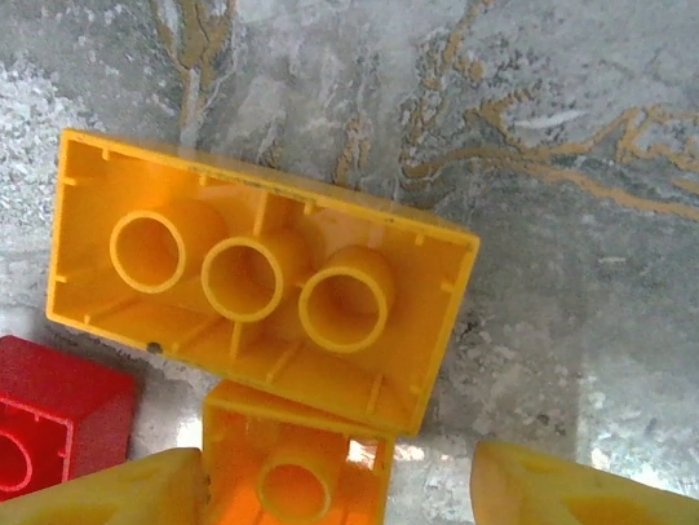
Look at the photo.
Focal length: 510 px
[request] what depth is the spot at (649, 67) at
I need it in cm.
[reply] approximately 8.1 cm
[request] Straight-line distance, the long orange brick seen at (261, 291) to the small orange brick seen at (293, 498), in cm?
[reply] approximately 3.8 cm
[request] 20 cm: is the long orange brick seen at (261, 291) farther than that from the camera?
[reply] no
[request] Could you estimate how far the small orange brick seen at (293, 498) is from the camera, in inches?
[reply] approximately 3.5 in
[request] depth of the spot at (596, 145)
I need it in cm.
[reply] approximately 8.5 cm
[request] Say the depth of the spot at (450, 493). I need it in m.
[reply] approximately 0.101 m
